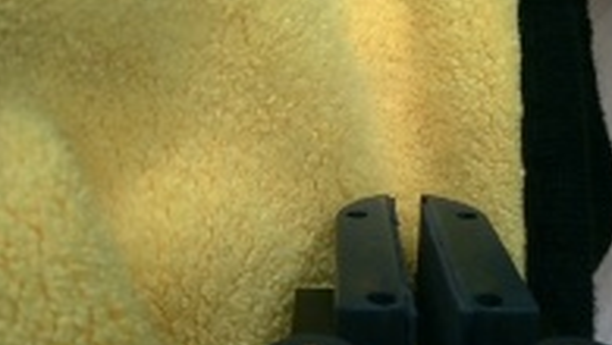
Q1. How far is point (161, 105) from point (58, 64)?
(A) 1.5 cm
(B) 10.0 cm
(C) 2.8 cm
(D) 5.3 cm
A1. A

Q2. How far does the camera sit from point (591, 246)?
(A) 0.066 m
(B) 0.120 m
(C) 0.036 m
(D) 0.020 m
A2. B

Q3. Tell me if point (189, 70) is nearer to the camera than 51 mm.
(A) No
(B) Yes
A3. A

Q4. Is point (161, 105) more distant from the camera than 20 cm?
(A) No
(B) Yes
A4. A

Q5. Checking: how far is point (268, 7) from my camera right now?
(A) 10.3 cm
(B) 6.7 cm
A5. A

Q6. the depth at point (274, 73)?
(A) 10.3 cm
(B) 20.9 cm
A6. A

